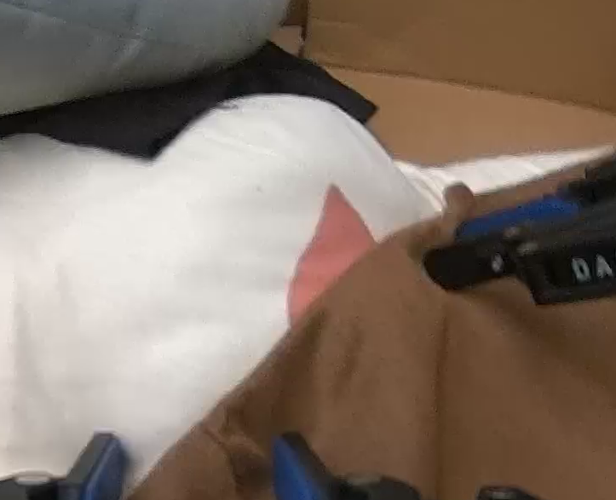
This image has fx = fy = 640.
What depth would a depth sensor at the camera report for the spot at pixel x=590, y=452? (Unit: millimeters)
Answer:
roughly 191 mm
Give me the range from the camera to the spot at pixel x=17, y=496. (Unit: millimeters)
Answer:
roughly 89 mm
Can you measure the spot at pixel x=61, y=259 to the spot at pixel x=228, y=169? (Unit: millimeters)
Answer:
roughly 60 mm
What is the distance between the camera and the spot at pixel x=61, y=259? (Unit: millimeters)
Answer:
roughly 163 mm
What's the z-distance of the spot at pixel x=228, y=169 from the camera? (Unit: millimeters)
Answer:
roughly 196 mm
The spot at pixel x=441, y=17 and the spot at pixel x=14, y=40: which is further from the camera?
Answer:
the spot at pixel x=441, y=17
